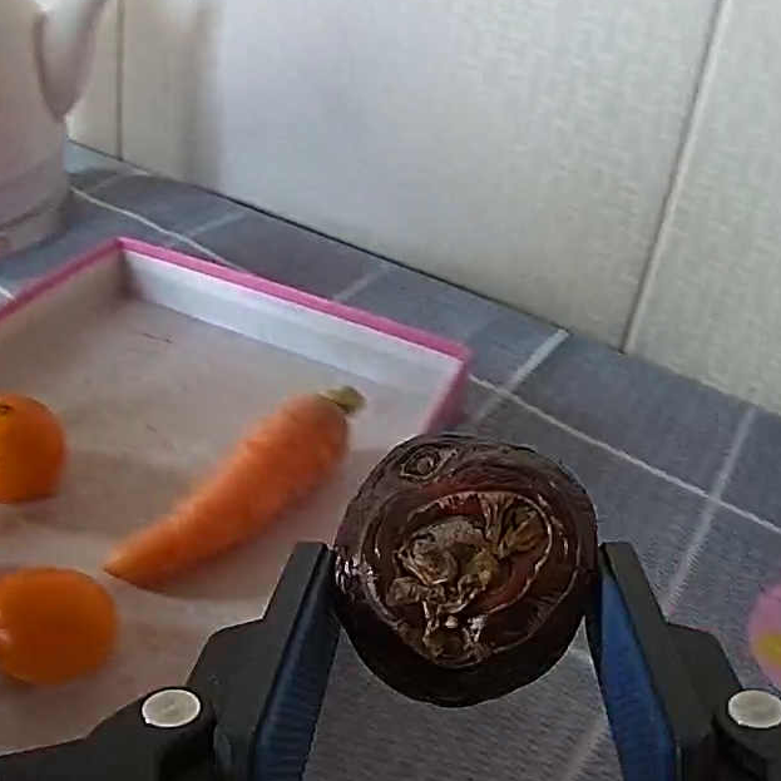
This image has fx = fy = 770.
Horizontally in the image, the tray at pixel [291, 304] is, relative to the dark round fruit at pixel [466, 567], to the left.
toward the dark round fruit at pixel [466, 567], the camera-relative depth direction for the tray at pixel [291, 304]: closer
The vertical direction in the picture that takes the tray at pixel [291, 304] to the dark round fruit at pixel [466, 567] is down.
